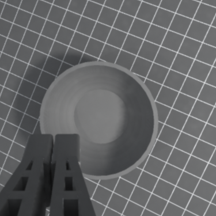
1. How deep is the bowl @ 102,117 relative to the fingertips, in the gripper's pointing direction? Roughly is fine.
12 cm.
2. Is the bowl @ 102,117 sitting left or right of the fingertips?
Right.
